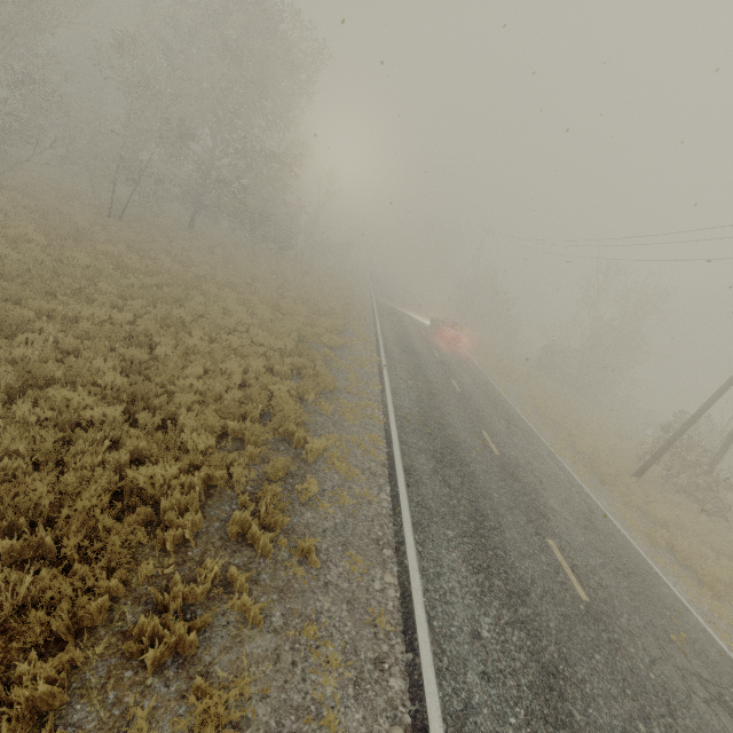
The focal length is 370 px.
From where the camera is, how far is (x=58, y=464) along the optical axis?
5.62 metres

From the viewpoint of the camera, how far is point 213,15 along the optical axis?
1888 cm

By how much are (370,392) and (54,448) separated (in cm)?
866

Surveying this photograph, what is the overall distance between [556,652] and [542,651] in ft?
0.88

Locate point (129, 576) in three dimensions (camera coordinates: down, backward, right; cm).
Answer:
(258, -451, -291)

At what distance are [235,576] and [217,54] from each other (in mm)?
25823

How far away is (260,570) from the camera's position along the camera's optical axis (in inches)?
204

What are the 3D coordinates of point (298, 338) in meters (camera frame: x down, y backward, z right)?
(-1.17, -15.24, -2.83)

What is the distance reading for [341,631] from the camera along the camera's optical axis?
191 inches

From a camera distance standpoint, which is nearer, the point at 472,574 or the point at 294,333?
the point at 472,574

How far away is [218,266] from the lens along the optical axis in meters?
19.8

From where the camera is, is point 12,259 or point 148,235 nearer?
point 12,259

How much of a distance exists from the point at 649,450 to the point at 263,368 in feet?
59.8

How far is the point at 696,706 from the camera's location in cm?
579

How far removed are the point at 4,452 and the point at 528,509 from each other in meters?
10.4

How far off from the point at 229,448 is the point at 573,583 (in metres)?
7.36

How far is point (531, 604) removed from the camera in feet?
20.8

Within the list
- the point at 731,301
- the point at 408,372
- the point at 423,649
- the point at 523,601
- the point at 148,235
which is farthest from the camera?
the point at 731,301

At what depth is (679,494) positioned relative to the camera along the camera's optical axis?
15688 mm

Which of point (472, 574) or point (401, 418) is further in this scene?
point (401, 418)

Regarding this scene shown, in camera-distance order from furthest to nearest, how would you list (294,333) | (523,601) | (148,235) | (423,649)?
1. (148,235)
2. (294,333)
3. (523,601)
4. (423,649)
